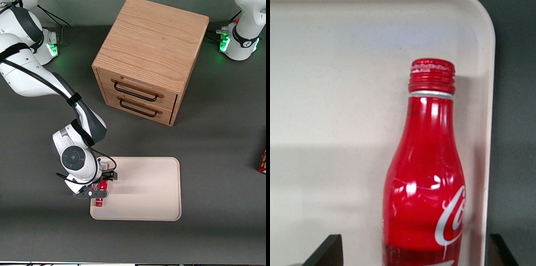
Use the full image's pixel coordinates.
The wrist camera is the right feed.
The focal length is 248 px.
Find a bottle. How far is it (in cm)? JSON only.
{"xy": [426, 211], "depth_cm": 13.7}
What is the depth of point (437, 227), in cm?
13.8
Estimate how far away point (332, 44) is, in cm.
18.5
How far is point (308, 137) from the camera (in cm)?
19.2
